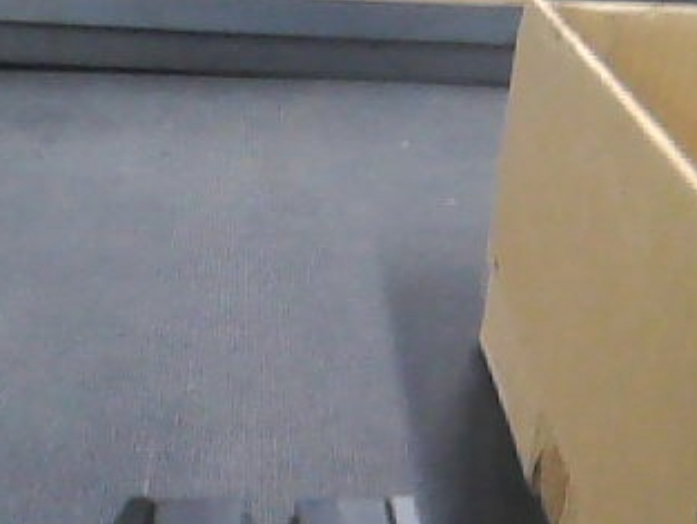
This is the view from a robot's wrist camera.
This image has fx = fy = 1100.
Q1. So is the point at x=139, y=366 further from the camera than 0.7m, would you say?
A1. No

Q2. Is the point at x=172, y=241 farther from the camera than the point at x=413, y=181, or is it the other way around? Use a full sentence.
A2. Of the point at x=172, y=241 and the point at x=413, y=181, the one sitting further away is the point at x=413, y=181.

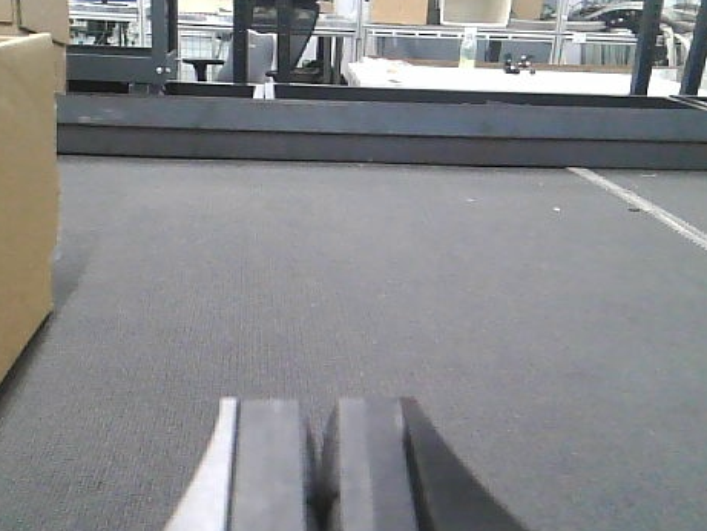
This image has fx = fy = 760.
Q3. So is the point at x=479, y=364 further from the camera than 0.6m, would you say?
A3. No

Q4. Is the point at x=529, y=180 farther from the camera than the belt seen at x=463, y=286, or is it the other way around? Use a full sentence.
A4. Of the point at x=529, y=180 and the belt seen at x=463, y=286, the one sitting further away is the point at x=529, y=180.

